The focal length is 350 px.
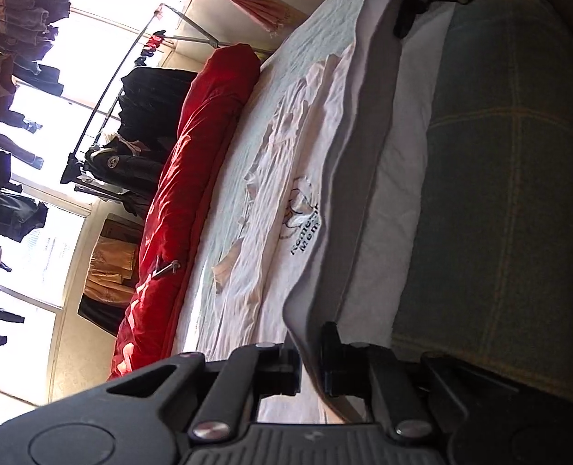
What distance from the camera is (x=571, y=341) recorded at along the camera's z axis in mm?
108

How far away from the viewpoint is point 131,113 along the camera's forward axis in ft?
6.864

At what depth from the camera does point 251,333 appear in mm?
364

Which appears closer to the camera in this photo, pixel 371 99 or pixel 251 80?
pixel 371 99

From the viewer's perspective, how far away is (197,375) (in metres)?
0.087

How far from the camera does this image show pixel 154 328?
0.834 metres

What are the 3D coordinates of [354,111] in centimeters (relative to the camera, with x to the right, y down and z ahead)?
(3.2, -6.0, 16.0)

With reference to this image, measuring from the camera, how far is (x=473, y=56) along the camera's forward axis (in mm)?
198

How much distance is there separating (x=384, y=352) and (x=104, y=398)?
0.255ft

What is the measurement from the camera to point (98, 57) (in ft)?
7.808

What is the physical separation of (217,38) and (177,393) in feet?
9.282

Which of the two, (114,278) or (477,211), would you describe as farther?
(114,278)

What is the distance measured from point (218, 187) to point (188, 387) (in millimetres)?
816

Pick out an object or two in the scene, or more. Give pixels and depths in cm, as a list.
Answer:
- rolled red quilt (188, 195): 90.9 cm
- bed (525, 195): 14.9 cm

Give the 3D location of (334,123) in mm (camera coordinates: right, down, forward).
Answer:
(52, -120, 364)

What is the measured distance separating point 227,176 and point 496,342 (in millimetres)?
730

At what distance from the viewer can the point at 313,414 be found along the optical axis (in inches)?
8.99

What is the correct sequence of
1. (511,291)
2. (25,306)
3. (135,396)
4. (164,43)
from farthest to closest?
(164,43) > (25,306) > (511,291) > (135,396)
